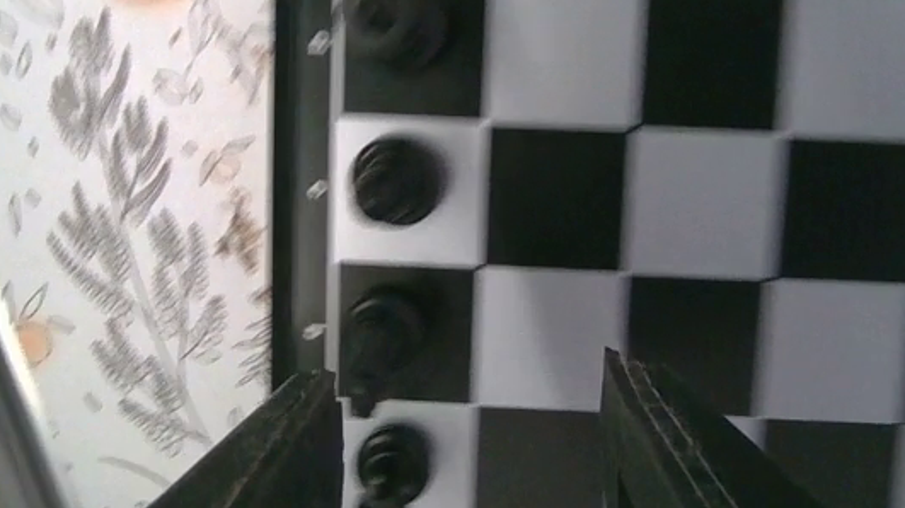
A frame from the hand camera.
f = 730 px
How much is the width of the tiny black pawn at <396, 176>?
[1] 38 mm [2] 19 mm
2
